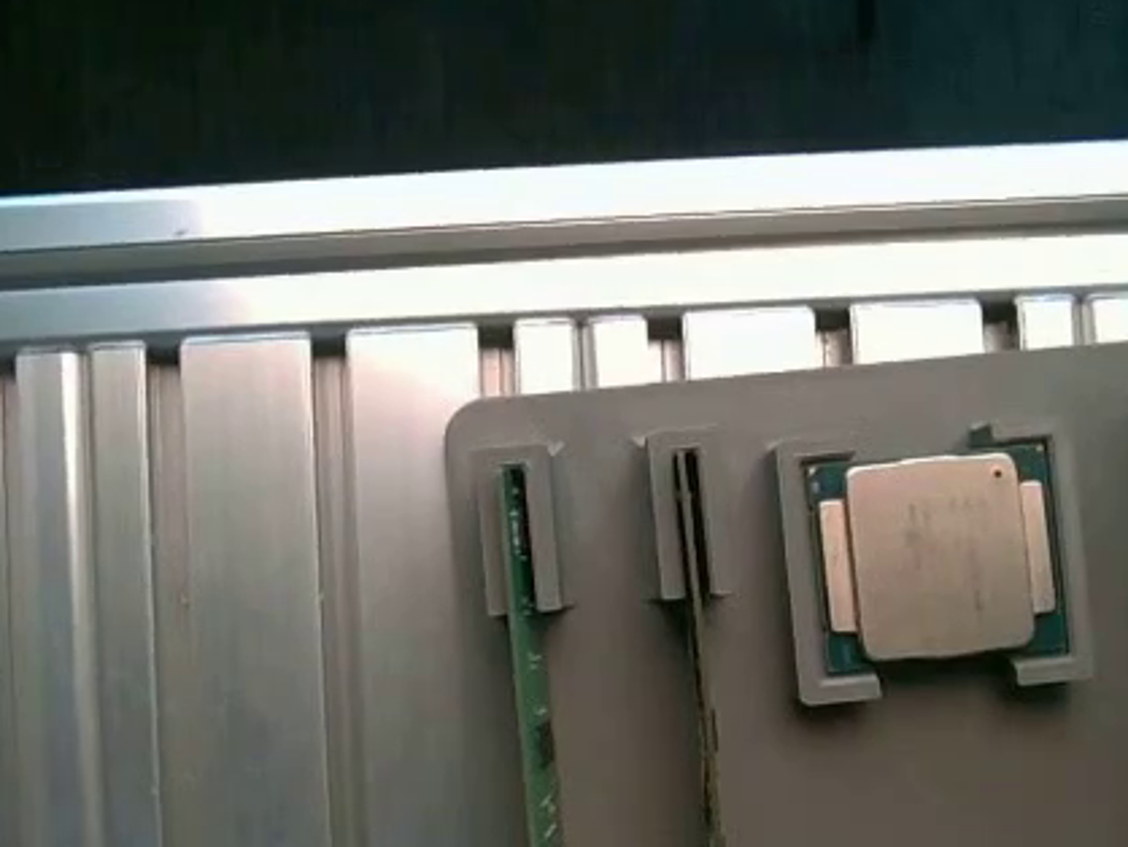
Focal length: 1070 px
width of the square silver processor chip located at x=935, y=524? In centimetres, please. 3.7 cm
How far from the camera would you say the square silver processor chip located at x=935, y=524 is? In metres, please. 0.228 m
